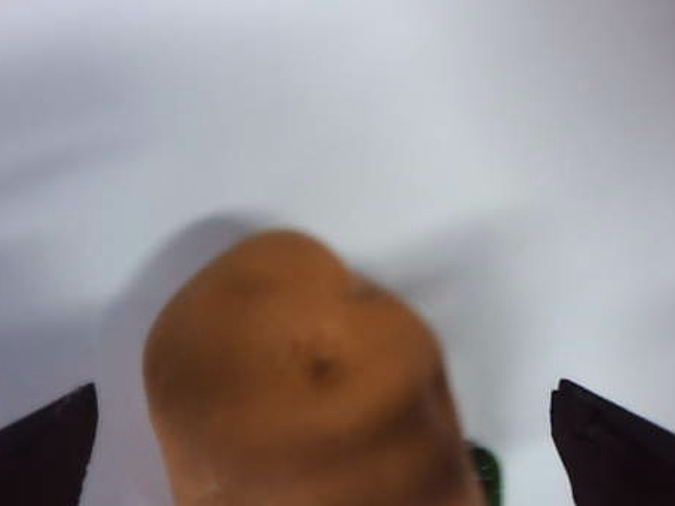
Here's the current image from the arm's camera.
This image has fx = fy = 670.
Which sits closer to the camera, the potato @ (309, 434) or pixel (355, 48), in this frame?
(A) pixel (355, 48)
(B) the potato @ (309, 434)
B

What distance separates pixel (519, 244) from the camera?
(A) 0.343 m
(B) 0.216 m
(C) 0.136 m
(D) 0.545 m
B

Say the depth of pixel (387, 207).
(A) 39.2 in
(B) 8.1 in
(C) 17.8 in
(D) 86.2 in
B

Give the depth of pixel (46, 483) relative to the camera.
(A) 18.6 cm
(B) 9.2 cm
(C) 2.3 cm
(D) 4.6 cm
B

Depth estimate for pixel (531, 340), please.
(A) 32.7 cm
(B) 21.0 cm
B

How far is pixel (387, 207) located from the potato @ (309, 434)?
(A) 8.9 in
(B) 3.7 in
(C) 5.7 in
B

